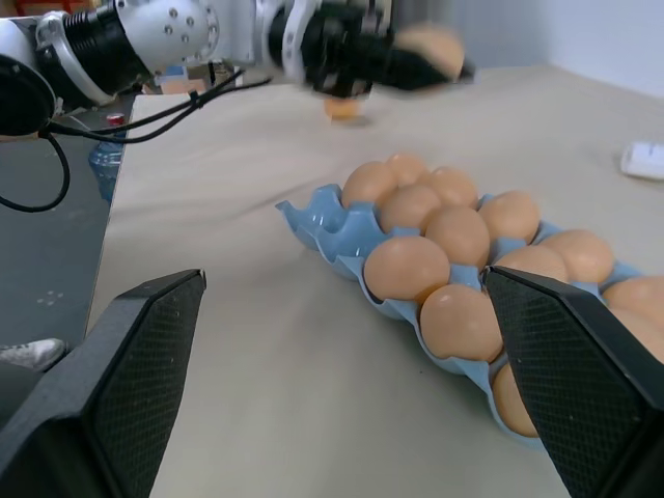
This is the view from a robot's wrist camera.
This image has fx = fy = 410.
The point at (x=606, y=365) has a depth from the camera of 0.062 metres.
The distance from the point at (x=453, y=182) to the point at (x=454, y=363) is 0.145 metres.
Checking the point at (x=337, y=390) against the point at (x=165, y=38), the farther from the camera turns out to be the point at (x=165, y=38).
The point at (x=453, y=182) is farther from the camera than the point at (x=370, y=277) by 0.065 metres.
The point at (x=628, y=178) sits 0.415 metres from the camera.
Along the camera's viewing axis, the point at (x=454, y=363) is 0.193 metres out.
